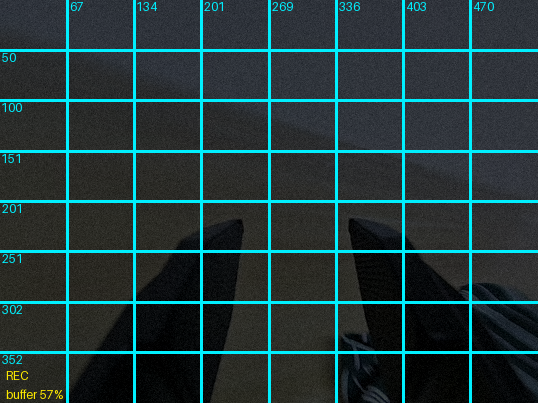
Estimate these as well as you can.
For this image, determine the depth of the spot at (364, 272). 0.082 m.
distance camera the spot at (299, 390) 0.150 m.
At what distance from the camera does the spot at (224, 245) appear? 0.080 m.
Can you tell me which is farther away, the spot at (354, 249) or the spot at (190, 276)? The spot at (354, 249).
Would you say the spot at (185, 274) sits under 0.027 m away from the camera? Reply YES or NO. NO.
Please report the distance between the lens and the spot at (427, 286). 0.059 m.
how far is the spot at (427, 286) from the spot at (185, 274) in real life 0.057 m.
